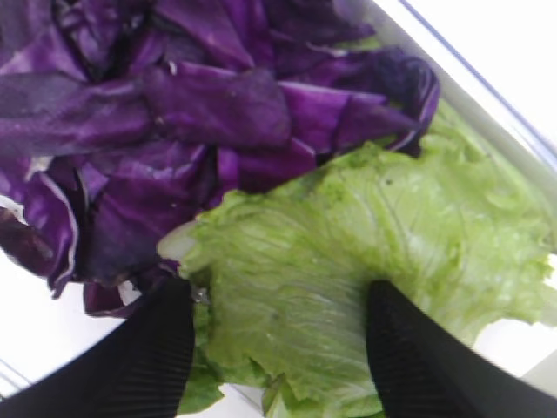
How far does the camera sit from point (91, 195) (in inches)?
5.21

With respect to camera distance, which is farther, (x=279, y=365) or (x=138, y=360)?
(x=279, y=365)

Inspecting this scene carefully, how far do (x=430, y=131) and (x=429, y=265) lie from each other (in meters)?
0.034

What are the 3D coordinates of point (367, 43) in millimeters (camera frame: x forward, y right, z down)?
(104, 21, -37)

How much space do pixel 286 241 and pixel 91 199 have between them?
2.62 inches

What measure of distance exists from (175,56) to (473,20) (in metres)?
0.087

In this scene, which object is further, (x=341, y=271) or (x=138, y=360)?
(x=341, y=271)

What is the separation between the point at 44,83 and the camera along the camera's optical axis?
0.108 meters

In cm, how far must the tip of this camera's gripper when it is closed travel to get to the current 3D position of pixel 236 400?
7.1

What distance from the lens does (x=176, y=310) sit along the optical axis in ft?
0.318

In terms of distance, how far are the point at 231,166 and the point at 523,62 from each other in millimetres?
93

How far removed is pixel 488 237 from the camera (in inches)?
4.26

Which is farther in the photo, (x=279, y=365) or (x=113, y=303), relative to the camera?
(x=113, y=303)

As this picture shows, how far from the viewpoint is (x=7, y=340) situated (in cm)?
16.7

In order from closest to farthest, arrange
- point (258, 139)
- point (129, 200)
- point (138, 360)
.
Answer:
point (138, 360) < point (258, 139) < point (129, 200)

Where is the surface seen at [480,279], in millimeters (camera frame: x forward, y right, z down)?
(109, 51, 21)

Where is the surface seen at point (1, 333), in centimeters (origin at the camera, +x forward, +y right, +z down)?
(16.6, -10.8, 5.3)

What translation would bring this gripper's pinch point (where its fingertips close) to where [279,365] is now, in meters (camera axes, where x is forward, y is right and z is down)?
(-0.006, 0.000, 0.021)

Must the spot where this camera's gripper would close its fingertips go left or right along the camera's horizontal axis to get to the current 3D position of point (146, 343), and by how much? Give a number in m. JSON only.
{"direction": "left", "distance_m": 0.026}

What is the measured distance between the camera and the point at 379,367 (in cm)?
7.5

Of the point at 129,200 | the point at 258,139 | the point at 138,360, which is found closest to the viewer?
the point at 138,360

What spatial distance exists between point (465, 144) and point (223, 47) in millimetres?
64

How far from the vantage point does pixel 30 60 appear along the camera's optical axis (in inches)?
4.26

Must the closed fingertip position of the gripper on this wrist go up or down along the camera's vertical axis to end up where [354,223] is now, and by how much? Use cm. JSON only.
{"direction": "up", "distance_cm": 1.8}

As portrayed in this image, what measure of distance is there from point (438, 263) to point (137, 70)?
3.61 inches

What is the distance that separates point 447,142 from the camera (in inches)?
4.02

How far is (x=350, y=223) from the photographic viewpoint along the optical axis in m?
0.104
